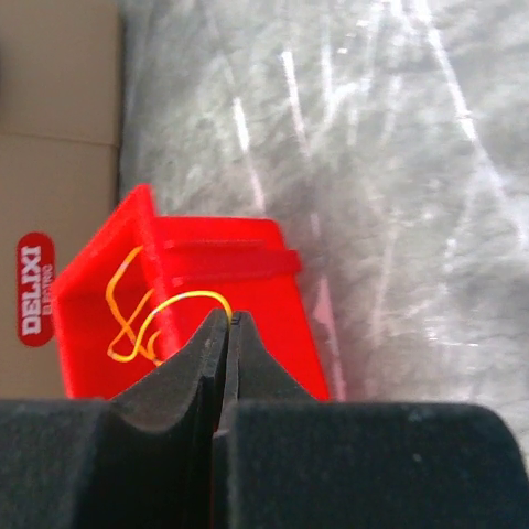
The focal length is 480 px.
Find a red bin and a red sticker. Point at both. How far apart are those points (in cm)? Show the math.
Red bin: at (225, 256), depth ≈ 19.5 cm
Red sticker: at (34, 247), depth ≈ 31.9 cm
Gap across the image ≈ 13.4 cm
Depth gap = 31.9 − 19.5 = 12.4 cm
Straight-line distance = √(gap across the image² + depth gap²) = √(13.4² + 12.4²) = 18.3 cm
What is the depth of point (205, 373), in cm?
9.2
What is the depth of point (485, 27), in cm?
15.8
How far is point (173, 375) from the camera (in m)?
0.092
